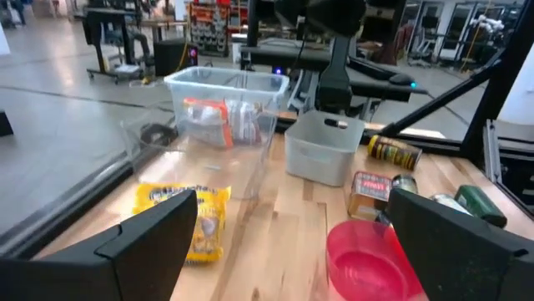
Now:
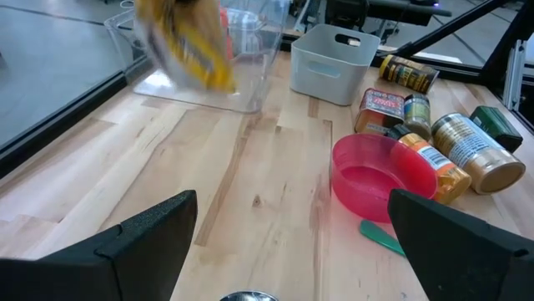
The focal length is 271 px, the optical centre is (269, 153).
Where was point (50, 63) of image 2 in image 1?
[59, 139]
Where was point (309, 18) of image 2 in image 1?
[301, 94]
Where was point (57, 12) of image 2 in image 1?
[71, 93]
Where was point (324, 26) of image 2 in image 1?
[314, 113]
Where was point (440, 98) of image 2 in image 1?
[427, 173]
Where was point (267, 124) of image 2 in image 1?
[264, 209]
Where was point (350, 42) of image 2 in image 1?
[339, 123]
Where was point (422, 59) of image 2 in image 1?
[407, 136]
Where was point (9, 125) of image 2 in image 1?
[9, 203]
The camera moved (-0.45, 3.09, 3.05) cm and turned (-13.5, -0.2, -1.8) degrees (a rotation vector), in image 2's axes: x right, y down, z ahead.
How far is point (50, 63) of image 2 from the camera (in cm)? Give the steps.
In image 1: (59, 139)
Lens distortion: small
Without the rotation = (59, 139) rotated by (13.5, 0.2, 1.8) degrees = (53, 66)
Parallax in x = 53 − 50 = 3 px, too small to triangulate
Depth by eye ≈ 227.6 cm
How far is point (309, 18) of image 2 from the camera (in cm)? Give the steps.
In image 1: (301, 94)
Lens distortion: small
Without the rotation = (301, 94) rotated by (13.5, 0.2, 1.8) degrees = (308, 23)
Parallax in y = 23 − 18 = 5 px, too small to triangulate
Depth by eye ≈ 192.1 cm
